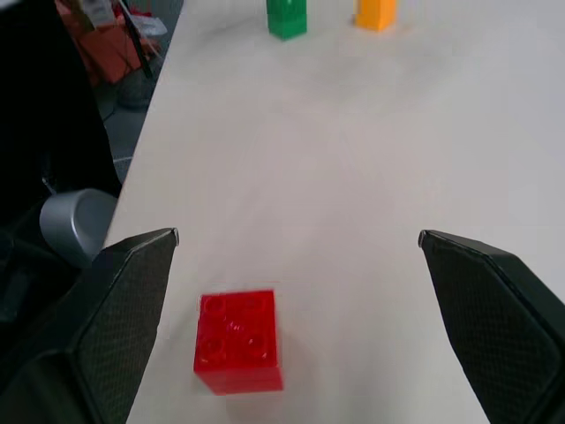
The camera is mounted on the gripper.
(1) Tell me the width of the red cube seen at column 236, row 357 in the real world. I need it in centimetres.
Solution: ~3 cm
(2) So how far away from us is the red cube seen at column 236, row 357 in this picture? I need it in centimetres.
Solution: ~12 cm
